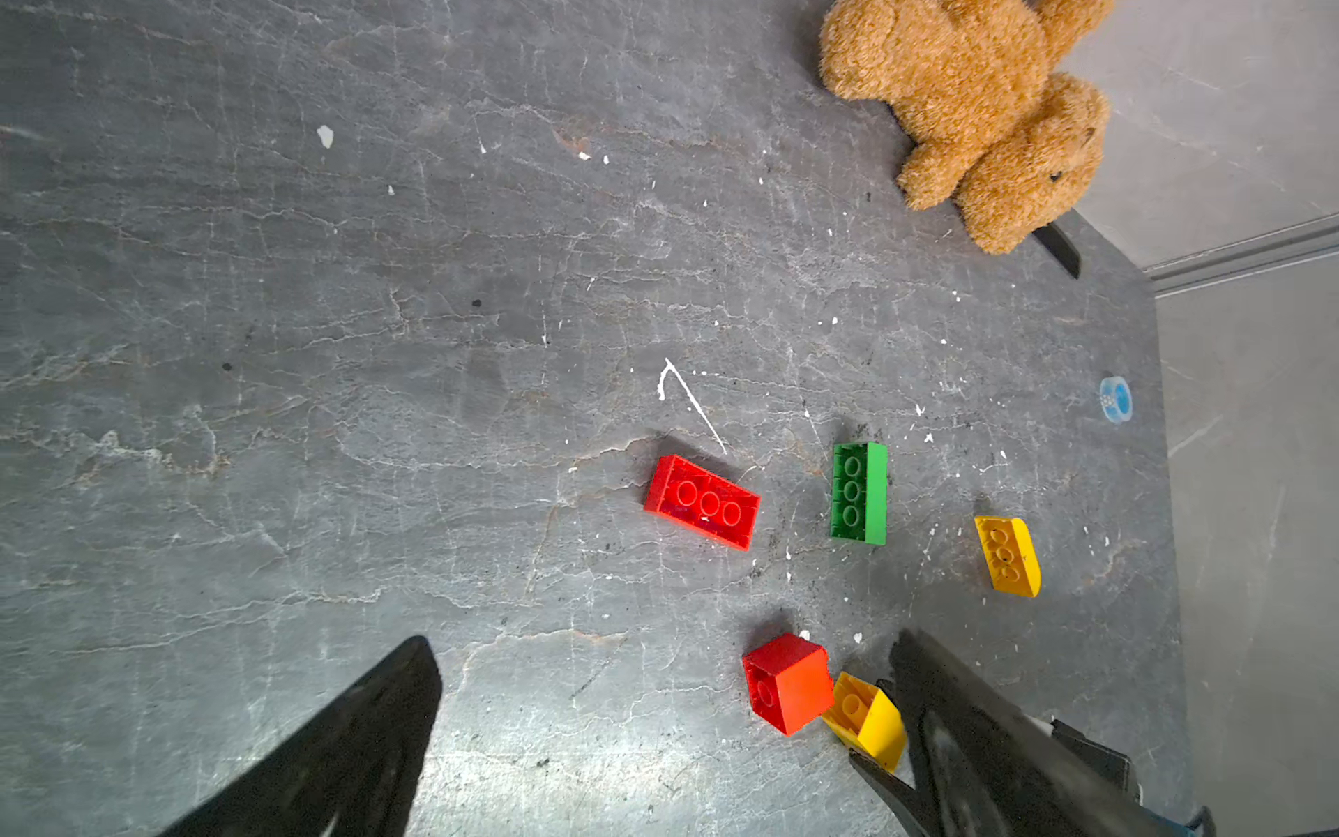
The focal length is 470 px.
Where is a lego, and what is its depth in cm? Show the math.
Position in the image: (690, 495)
Edges: (693, 529), (716, 476)
Apparent span = √((716 - 693)² + (529 - 476)²) = 58 px
Actual span ≈ 3.2 cm
Distance = focal length × actual span / apparent span = 470 × 3.2 / 58 = 25.9 cm
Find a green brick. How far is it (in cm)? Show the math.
Position in the image: (858, 460)
Edges: (832, 492), (885, 494)
Apparent span = √((885 - 832)² + (494 - 492)²) = 53 px
Actual span ≈ 3.6 cm
Distance = focal length × actual span / apparent span = 470 × 3.6 / 53 = 31.9 cm
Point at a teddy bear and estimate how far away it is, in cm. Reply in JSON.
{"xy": [1001, 120], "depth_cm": 40.1}
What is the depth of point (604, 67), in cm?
29.8
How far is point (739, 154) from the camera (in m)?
0.342
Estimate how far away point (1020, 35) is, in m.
0.377
